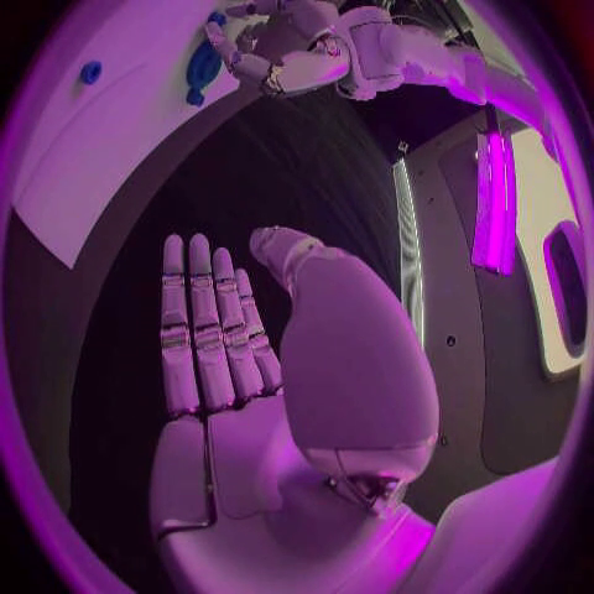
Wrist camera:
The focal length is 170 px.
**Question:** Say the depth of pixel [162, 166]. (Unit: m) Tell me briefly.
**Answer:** The estimated depth of pixel [162, 166] from the camera is 0.192 meters.

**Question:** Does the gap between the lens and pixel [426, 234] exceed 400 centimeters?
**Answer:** No.

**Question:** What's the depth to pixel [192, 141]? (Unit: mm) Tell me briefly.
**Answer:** The z-distance from the camera to pixel [192, 141] is 234 millimeters.

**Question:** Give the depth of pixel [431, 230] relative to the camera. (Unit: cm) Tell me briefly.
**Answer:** Seen from the camera, pixel [431, 230] lies at a depth of 147.8 centimeters.

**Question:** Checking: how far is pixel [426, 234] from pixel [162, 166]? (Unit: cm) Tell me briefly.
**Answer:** Measured in 3D, the distance from pixel [426, 234] to pixel [162, 166] is 225.4 centimeters.

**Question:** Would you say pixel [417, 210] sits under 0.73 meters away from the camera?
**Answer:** No.

